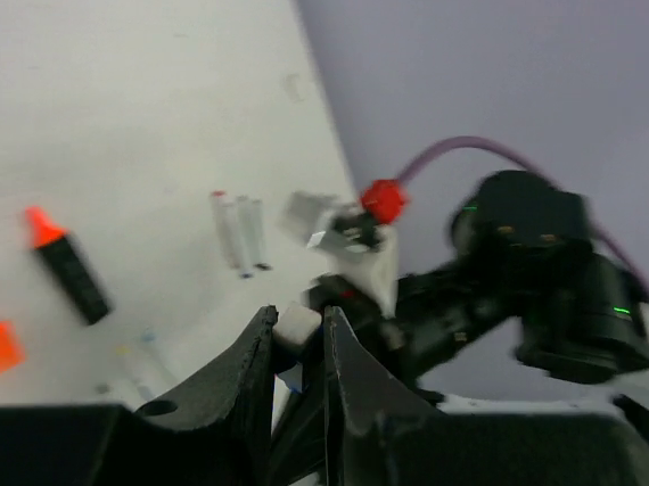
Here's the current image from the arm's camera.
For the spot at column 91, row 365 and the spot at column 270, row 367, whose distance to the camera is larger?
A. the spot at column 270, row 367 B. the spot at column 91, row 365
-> B.
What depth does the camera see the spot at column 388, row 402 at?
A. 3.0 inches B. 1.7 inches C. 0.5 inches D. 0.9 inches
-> A.
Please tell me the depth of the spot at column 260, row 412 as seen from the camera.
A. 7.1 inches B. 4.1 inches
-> B.
